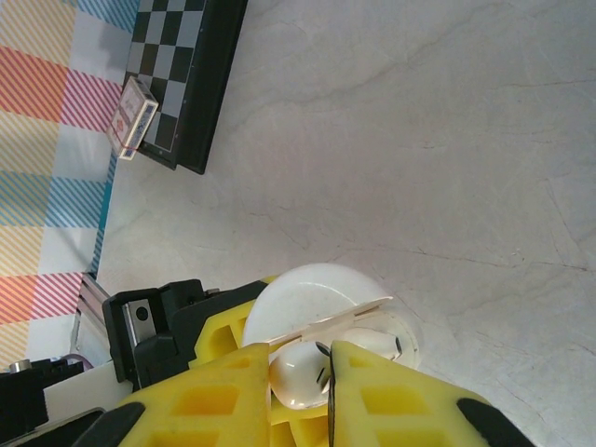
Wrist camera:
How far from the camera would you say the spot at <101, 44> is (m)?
0.595 meters
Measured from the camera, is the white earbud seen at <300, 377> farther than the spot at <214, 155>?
No
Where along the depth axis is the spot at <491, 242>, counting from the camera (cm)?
24.8 centimeters
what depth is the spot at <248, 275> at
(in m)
0.398 meters
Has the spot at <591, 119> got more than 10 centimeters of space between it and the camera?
Yes
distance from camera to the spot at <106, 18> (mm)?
589 millimeters
